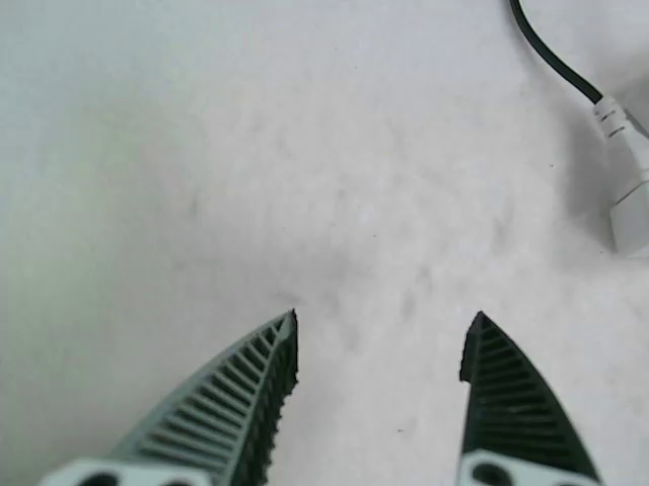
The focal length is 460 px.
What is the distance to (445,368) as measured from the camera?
6.71 inches

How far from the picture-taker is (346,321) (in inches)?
7.01

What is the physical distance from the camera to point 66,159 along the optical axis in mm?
200

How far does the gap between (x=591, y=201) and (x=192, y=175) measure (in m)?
0.16

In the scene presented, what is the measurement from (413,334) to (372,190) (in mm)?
61

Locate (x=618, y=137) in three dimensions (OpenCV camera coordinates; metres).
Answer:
(0.111, -0.042, 0.175)

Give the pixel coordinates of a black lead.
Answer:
[553, 56]

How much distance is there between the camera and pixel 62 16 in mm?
217

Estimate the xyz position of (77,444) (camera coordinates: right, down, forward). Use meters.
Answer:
(-0.093, 0.075, 0.172)

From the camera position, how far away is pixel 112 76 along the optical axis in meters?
0.21

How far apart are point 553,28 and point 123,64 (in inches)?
7.32

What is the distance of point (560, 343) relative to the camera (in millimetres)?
167

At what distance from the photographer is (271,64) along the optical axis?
7.99 inches

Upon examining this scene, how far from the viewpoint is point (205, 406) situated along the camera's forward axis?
92mm

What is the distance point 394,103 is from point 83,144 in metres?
0.14
